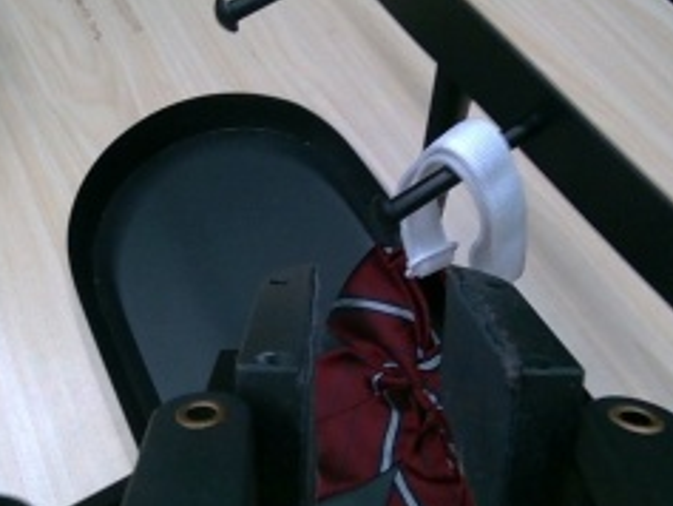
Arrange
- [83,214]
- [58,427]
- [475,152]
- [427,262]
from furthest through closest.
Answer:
[83,214] > [58,427] > [427,262] > [475,152]

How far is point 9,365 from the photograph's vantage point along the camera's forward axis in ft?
0.99

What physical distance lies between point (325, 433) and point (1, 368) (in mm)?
165

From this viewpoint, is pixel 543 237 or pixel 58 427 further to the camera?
pixel 543 237

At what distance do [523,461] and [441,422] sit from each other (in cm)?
18.2

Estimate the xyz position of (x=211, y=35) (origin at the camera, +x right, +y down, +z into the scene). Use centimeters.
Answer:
(-8.1, -14.1, 40.1)

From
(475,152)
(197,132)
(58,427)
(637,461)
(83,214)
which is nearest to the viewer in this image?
(637,461)

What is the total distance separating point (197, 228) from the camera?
13.10 inches

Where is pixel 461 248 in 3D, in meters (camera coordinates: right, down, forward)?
(0.066, -0.002, 0.330)

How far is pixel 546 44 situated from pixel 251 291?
24.4 centimetres

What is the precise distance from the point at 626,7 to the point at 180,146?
11.83 inches

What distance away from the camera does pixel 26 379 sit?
0.974ft

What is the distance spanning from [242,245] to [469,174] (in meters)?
0.21

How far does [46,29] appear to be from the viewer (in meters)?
0.41

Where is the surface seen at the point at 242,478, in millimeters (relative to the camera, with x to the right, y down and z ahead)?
(-9, 22, 59)

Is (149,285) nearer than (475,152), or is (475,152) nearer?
(475,152)

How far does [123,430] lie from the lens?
286 mm

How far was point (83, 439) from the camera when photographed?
0.28m

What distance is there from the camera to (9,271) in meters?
0.33

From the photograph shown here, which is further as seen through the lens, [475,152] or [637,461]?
[475,152]

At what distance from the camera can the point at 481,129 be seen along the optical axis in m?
0.13

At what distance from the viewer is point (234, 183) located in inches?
13.61

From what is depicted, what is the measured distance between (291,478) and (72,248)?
0.26 metres
